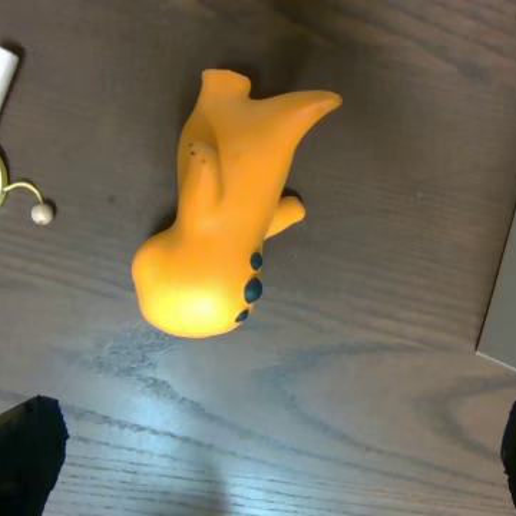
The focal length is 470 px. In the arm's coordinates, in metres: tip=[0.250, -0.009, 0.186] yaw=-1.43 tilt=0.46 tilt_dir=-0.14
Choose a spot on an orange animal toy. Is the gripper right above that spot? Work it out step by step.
Orange animal toy: at (198, 260)
Going straight down, the gripper lands at: (236, 321)
Error right in the image ~ -0.019 m
Error up in the image ~ 0.031 m
Image right, in the arm's axes = (cos(yaw), sin(yaw)) = (cos(-1.43), sin(-1.43)) = (0.140, -0.990)
Image up, in the arm's axes = (-sin(yaw), cos(yaw)) = (0.990, 0.140)
Move = error right * image right + error up * image up = -0.019 * (0.140, -0.990) + 0.031 * (0.990, 0.140) = (0.028, 0.023) m
Goal = tip + move = (0.250, -0.009) + (0.028, 0.023) = (0.278, 0.014) m
Length of the move = sqrt(0.028**2 + 0.023**2) = 0.036 m
Lined up (within 0.02 m)? 0.036 >= 0.02, so no
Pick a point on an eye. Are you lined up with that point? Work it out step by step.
Eye: at (252, 287)
Going straight down, the gripper lands at: (236, 321)
Error right in the image ~ 0.008 m
Error up in the image ~ 0.018 m
Image right, in the arm's axes = (cos(yaw), sin(yaw)) = (cos(-1.43), sin(-1.43)) = (0.140, -0.990)
Image up, in the arm's axes = (-sin(yaw), cos(yaw)) = (0.990, 0.140)
Move = error right * image right + error up * image up = 0.008 * (0.140, -0.990) + 0.018 * (0.990, 0.140) = (0.019, -0.005) m
Goal = tip + move = (0.250, -0.009) + (0.019, -0.005) = (0.269, -0.014) m
Length of the move = sqrt(0.019**2 + (-0.005)**2) = 0.01965 m
Lined up (within 0.02 m)? 0.01965 < 0.02, so yes
